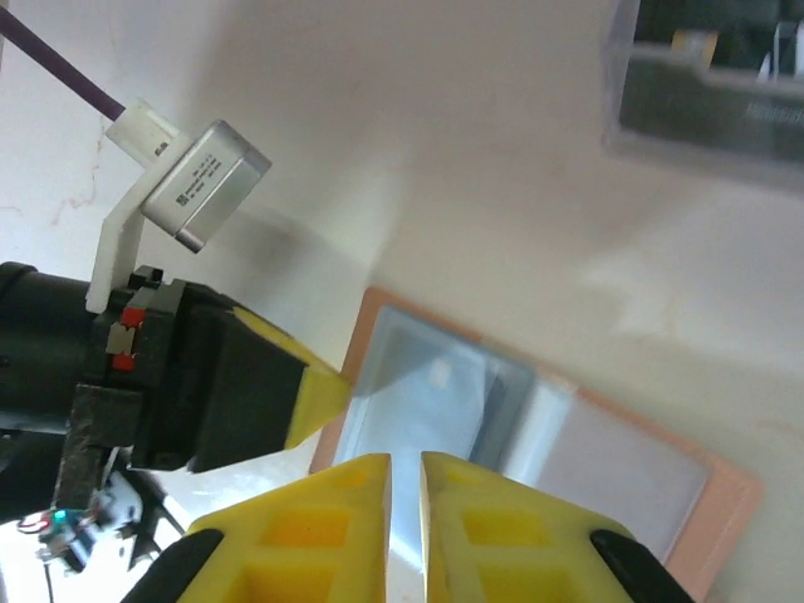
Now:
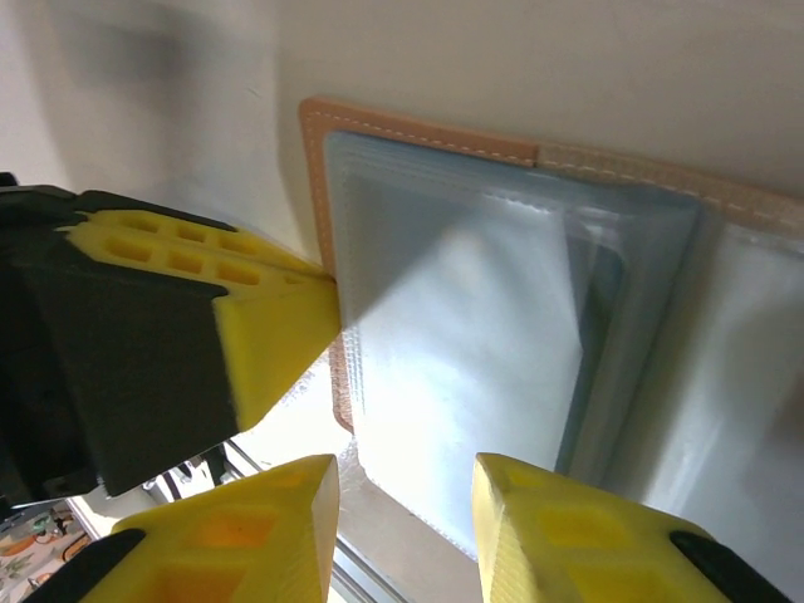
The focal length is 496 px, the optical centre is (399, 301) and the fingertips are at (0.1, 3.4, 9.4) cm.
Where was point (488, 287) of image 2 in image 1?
[449, 390]
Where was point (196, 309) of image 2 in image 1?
[294, 370]
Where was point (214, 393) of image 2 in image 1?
[281, 421]
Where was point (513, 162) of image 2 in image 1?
[470, 339]
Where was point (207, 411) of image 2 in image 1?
[273, 431]
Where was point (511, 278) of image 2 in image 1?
[460, 383]
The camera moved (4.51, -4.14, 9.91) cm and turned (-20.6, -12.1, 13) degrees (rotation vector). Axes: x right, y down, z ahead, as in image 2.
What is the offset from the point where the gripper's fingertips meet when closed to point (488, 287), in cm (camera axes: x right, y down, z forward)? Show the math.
Same point in image 1: (449, 390)
Lens distortion: small
With the camera's turn undone = (449, 390) rotated by (20.6, 12.1, -13) degrees = (559, 184)
Disparity in y = 184 - 287 = -103 px
Pixels from centre = 184 - 301 = -117 px
Depth = (focal length * move down - pixels from centre * move ahead) / disparity = (496 * (-4.14) - (-117) * 9.91) / (-103) = (-2053.44 - (-1159.47)) / (-103) = -893.97 / (-103) = 8.7 cm
Right of the camera = (x - centre x) * depth / focal length = (488 - 399) * 8.7 / 496 = 1.6 cm
Down from the camera = (y - centre y) * depth / focal length = (287 - 301) * 8.7 / 496 = -0.2 cm
Offset = (right, down, depth) - fingertips = (1.6, -0.2, 8.7) - (0.1, 3.4, 9.4) = (1.5, -3.6, -0.7) cm
Between the fingers? no
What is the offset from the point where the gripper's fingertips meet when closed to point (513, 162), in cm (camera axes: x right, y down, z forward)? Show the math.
Same point in image 1: (470, 339)
Lens distortion: small
With the camera's turn undone = (470, 339) rotated by (20.6, 12.1, -13) degrees = (574, 122)
Disparity in x = 574 - 513 = 61 px
Pixels from centre = 574 - 399 = 175 px
Depth = (focal length * move right - pixels from centre * move ahead) / disparity = (496 * 4.51 - 175 * 9.91) / 61 = (2236.96 - 1734.25) / 61 = 502.71 / 61 = 8.2 cm
Right of the camera = (x - centre x) * depth / focal length = (513 - 399) * 8.2 / 496 = 1.9 cm
Down from the camera = (y - centre y) * depth / focal length = (162 - 301) * 8.2 / 496 = -2.3 cm
Offset = (right, down, depth) - fingertips = (1.9, -2.3, 8.2) - (0.1, 3.4, 9.4) = (1.8, -5.7, -1.2) cm
Between the fingers? no
